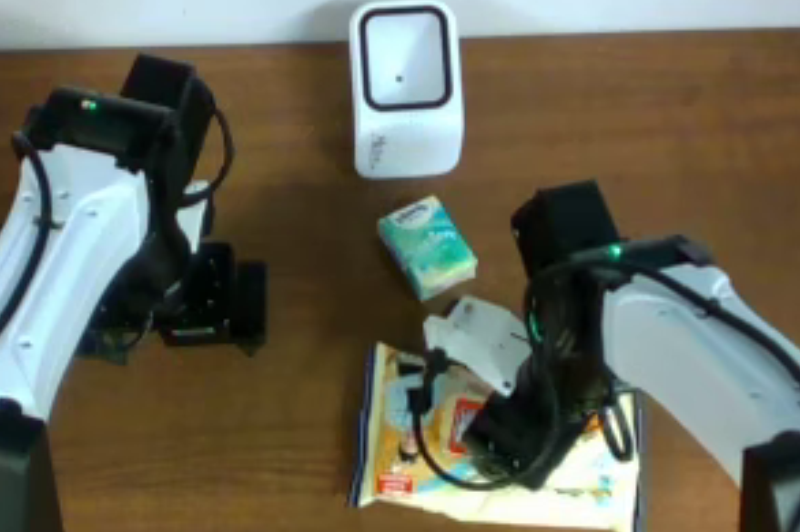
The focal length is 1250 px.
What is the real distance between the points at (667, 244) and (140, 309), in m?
0.333
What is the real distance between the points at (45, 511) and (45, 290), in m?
0.107
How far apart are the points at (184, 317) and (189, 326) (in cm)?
0.8
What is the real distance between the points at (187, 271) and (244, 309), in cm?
5.8
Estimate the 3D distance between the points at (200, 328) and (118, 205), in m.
0.196
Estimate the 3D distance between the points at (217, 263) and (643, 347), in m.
0.312
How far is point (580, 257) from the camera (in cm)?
70.6
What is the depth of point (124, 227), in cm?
66.0
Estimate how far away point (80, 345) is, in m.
0.867
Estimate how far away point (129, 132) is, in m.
0.672
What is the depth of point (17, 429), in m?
0.543
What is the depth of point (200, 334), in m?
0.837
